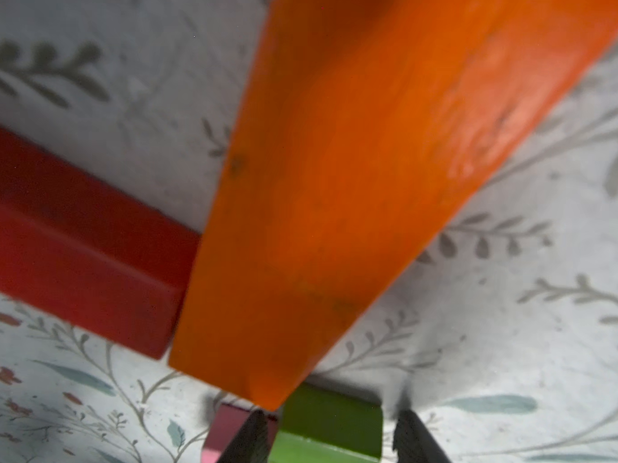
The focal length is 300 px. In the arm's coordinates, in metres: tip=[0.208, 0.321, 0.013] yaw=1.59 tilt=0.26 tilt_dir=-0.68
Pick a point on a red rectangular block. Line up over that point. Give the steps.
Red rectangular block: pixel (25, 225)
Going straight down, the gripper lands at: (339, 424)
Offset right in the image ≈ -0.053 m
Offset up in the image ≈ 0.070 m
Image right, in the arm's axes = (cos(yaw), sin(yaw)) = (cos(1.59), sin(1.59)) = (-0.019, 1.000)
Image up, in the arm's axes = (-sin(yaw), cos(yaw)) = (-1.000, -0.019)
Move = offset right * image right + offset up * image up = -0.053 * (-0.019, 1.000) + 0.070 * (-1.000, -0.019) = (-0.069, -0.054) m
Goal = tip + move = (0.208, 0.321) + (-0.069, -0.054) = (0.139, 0.267) m
Length of the move = sqrt((-0.069)^2 + (-0.054)^2) = 0.088 m
Already lined up (within 0.02 m)? 0.088 >= 0.02, so no
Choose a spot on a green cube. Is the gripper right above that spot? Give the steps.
Green cube: pixel (328, 443)
Going straight down, the gripper lands at: (339, 424)
Offset right in the image ≈ -0.002 m
Offset up in the image ≈ 0.006 m (as if seen from straight overhead; perspective puts the point's pixel below the landing spot)
Image right, in the arm's axes = (cos(yaw), sin(yaw)) = (cos(1.59), sin(1.59)) = (-0.019, 1.000)
Image up, in the arm's axes = (-sin(yaw), cos(yaw)) = (-1.000, -0.019)
Move = offset right * image right + offset up * image up = -0.002 * (-0.019, 1.000) + 0.006 * (-1.000, -0.019) = (-0.006, -0.002) m
Goal = tip + move = (0.208, 0.321) + (-0.006, -0.002) = (0.202, 0.319) m
Length of the move = sqrt((-0.006)^2 + (-0.002)^2) = 0.006 m
Lined up (within 0.02 m)? 0.006 < 0.02, so yes
